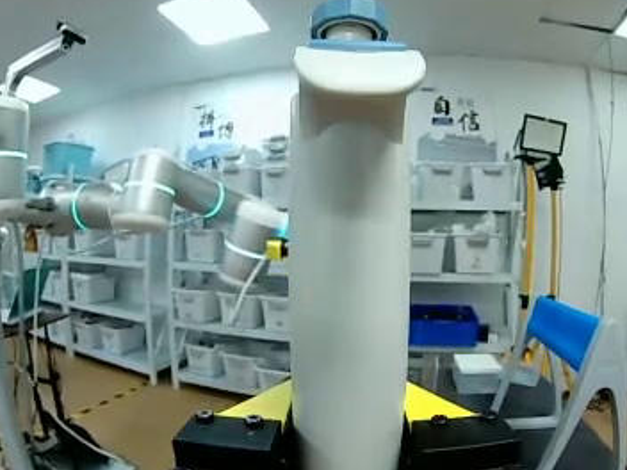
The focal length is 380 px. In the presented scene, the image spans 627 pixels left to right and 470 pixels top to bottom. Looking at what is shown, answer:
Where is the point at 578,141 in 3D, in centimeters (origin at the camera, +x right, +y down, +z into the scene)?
(199.9, -74.3, 229.6)

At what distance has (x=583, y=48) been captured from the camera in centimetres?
203.8

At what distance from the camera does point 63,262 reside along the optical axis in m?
2.994

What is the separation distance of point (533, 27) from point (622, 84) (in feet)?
3.645

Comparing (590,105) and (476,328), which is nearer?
(476,328)

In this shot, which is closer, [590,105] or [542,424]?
[542,424]

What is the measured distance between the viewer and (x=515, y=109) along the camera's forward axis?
245.1 centimetres

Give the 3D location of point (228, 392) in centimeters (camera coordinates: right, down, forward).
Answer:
(-64.6, 115.4, 256.7)

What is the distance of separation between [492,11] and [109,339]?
3.876 meters

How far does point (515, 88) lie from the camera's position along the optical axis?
8.051 feet

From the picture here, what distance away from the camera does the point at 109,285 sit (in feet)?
10.286

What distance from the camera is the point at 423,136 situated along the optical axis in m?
2.649

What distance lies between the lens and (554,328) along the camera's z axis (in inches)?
17.93

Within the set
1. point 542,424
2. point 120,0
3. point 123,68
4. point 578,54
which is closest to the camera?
point 542,424

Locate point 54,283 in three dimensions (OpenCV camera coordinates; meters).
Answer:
(-2.675, 0.469, 3.168)

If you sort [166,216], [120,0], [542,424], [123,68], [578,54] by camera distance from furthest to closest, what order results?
[123,68], [578,54], [120,0], [166,216], [542,424]

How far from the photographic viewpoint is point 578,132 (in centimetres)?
229.7

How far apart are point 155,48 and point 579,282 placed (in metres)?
3.772

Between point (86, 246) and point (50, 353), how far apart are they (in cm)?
174.6

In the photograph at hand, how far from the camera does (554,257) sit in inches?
77.24

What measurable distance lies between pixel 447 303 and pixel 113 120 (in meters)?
3.735

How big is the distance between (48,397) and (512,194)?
338.3cm

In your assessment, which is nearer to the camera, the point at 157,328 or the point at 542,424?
the point at 542,424
